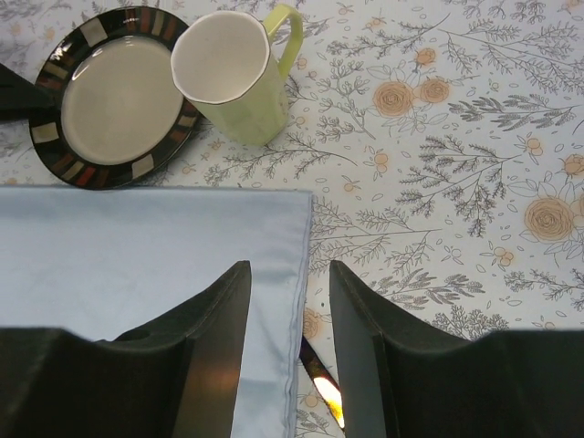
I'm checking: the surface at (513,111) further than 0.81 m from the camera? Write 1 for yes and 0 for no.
0

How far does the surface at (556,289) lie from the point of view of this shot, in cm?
30.3

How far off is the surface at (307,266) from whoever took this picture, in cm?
34.5

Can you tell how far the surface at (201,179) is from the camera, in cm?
38.7

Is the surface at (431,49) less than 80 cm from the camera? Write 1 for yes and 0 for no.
1

